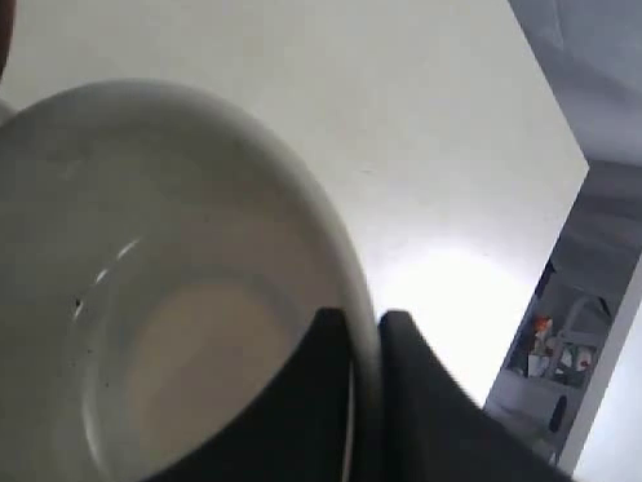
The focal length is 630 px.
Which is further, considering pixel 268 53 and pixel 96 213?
pixel 268 53

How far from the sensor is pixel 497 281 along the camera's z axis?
0.599 m

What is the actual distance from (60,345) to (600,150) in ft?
3.167

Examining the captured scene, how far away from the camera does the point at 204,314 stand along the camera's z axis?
163 mm

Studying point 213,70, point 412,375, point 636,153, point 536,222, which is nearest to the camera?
point 412,375

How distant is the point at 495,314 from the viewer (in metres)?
0.613

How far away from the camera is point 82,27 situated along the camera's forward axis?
257mm

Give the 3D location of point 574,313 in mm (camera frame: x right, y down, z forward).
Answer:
(582, 166, 1465)

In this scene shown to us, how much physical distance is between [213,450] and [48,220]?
9.7 centimetres

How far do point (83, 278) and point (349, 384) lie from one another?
90 millimetres

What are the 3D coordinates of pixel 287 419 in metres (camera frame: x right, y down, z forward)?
(-0.004, 0.022, 0.080)

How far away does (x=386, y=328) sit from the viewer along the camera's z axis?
10.8 cm

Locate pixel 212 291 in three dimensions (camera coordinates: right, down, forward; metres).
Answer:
(-0.027, 0.013, 0.163)

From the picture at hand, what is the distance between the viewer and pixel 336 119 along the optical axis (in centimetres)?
38.0

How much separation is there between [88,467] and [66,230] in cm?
5.7

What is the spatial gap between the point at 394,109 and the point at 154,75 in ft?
0.596

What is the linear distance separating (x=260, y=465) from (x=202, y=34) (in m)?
0.264

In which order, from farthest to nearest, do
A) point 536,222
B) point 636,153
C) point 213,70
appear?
point 636,153 → point 536,222 → point 213,70

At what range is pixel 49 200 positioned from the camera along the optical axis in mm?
148

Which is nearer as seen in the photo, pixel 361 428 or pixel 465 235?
pixel 361 428

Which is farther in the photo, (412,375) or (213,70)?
(213,70)

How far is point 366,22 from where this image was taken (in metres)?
0.375

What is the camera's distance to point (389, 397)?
0.293 feet
